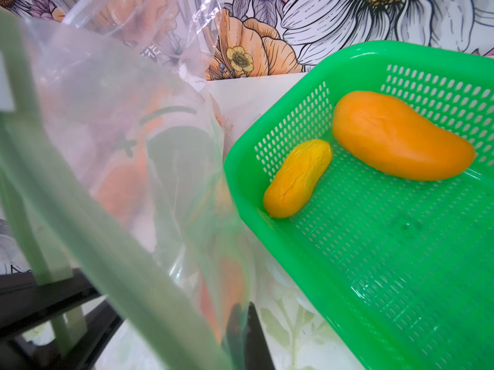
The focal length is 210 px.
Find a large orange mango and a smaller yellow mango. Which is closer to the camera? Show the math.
Large orange mango: pixel (400, 137), depth ≈ 22.3 cm
Smaller yellow mango: pixel (298, 178), depth ≈ 26.3 cm
Compare the depths: 22.3 < 26.3
Closer: large orange mango
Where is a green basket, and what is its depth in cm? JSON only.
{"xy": [433, 272], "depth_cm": 21.1}
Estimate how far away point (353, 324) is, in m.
0.148
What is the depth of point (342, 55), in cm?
26.5
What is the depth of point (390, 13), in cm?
29.6
